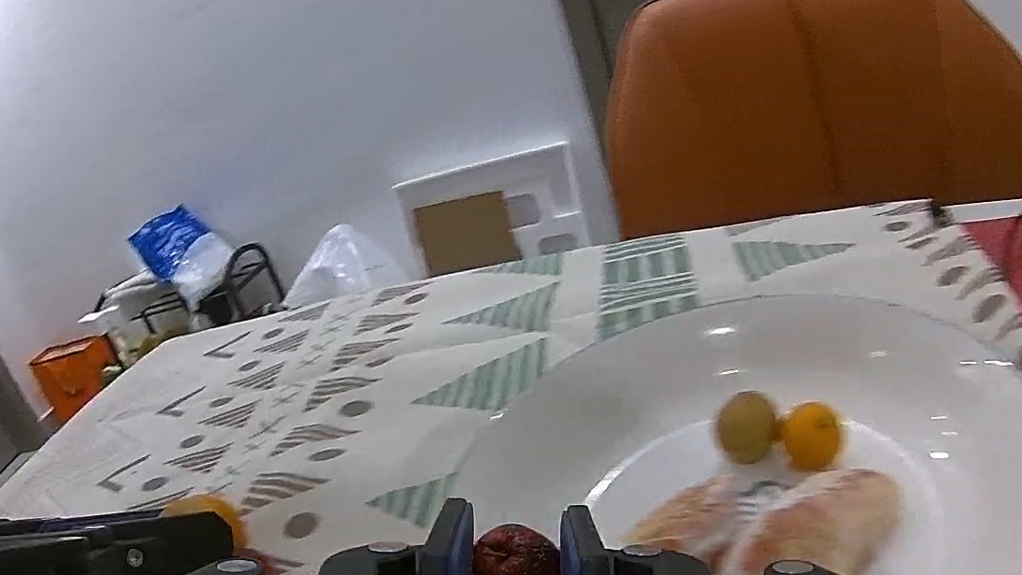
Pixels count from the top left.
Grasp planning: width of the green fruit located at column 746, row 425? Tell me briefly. My estimate is 1.0 inches.
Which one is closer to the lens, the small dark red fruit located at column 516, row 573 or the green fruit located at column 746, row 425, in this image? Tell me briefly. Closer: the small dark red fruit
